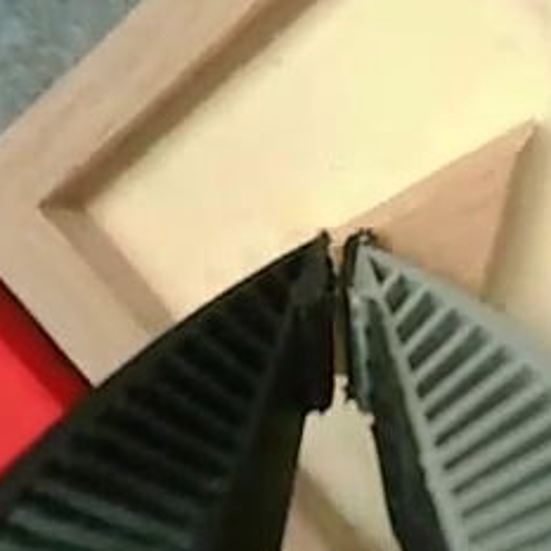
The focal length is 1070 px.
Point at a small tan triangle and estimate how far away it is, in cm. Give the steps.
Pixel: (443, 221)
Opposite edges: (430, 176), (486, 273)
Size in the image = √((486 - 430)² + (273 - 176)²) = 112 px
True size ≈ 1.3 cm
Depth = focal length × true size / size in the image = 1070 × 1.3 / 112 = 12.4 cm
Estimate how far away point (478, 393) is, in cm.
9.9
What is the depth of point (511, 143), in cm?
12.5
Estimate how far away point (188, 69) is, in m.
0.126
